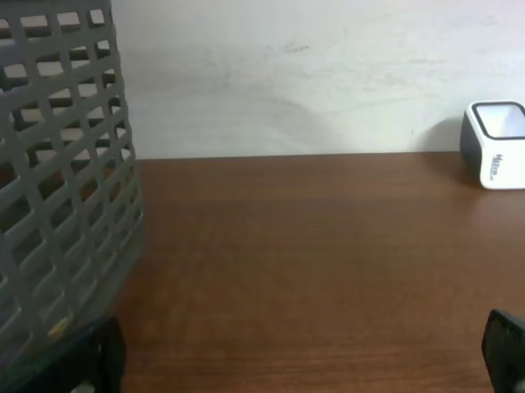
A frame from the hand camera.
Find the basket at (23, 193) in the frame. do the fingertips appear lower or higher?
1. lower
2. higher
1
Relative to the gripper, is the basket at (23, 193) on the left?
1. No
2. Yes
2
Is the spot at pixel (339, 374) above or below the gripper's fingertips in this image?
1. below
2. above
1
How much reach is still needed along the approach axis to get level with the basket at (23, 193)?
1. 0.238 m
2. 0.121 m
2
